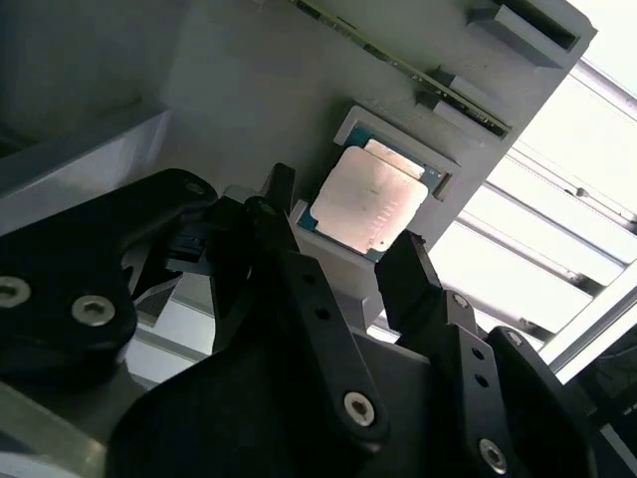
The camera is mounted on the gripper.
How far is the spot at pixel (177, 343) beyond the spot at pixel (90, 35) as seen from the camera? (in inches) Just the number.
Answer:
3.4
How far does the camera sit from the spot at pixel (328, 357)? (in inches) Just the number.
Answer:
2.7
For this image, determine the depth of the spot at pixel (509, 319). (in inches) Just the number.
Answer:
9.2
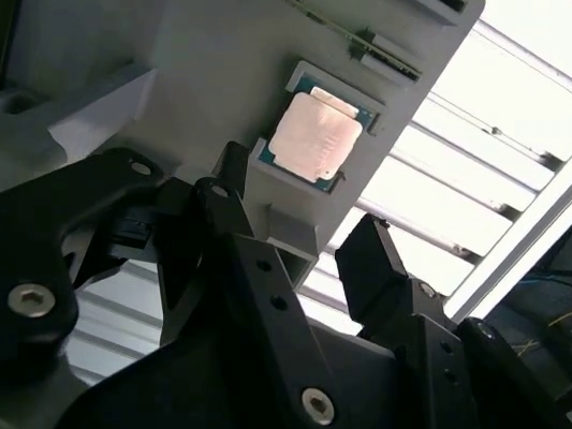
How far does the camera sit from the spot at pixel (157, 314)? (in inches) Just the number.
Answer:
12.6
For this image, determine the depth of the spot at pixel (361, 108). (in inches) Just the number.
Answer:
9.3
